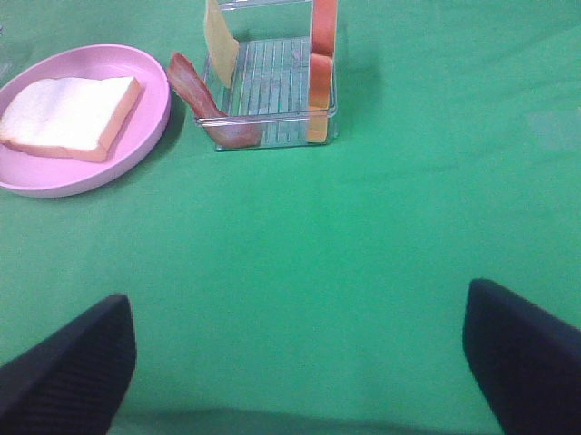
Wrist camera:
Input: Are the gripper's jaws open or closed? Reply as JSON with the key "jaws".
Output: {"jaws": "open"}
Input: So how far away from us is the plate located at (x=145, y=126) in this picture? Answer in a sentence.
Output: The plate located at (x=145, y=126) has a depth from the camera of 18.3 inches.
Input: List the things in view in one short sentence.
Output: There is a pink plate, bread-like slices, a clear rack or tray, some tan, reddish and orange strips, and two dark gripper fingers.
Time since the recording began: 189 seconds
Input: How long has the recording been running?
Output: 189 seconds
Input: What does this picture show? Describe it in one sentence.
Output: A gripper's camera looks down on a green surface with a pink plate holding bread-like slices and, beside it, a clear rack or tray with tan, reddish and orange strips.
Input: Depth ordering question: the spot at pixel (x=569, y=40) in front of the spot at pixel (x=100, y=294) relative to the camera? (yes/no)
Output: No.
